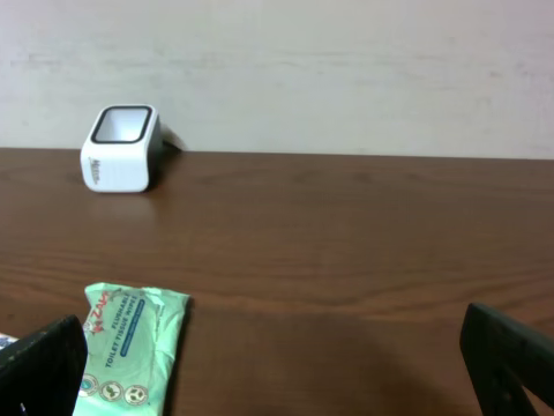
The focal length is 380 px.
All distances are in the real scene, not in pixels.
The direct distance between point (51, 238) and point (341, 44) works out to 44.7 centimeters.
The difference in camera distance, point (552, 231) minus point (362, 295), is 8.8 centimeters.
The scene depth at point (51, 238) is 40.6 centimeters.
